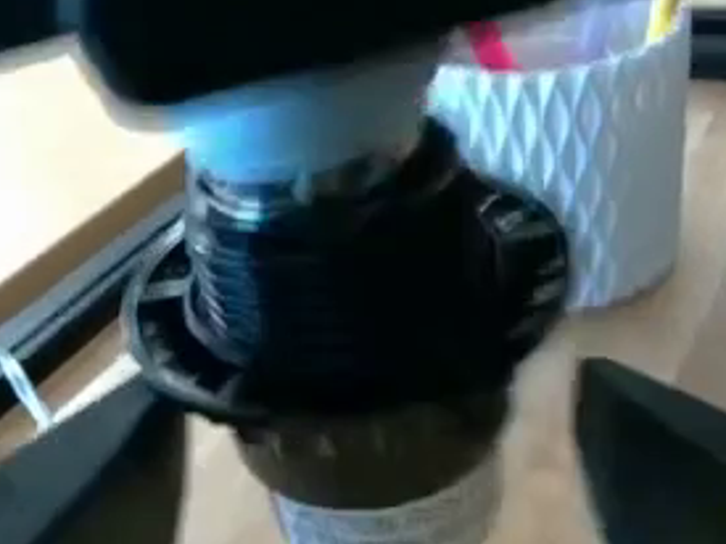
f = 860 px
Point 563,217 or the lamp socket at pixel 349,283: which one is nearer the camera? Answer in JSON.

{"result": "lamp socket at pixel 349,283"}

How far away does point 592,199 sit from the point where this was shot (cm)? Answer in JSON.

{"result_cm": 36.2}

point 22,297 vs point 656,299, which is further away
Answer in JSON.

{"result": "point 22,297"}

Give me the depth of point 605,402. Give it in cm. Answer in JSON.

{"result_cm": 9.7}

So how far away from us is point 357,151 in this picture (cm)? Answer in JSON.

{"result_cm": 8.9}

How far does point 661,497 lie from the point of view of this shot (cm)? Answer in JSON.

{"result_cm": 8.7}

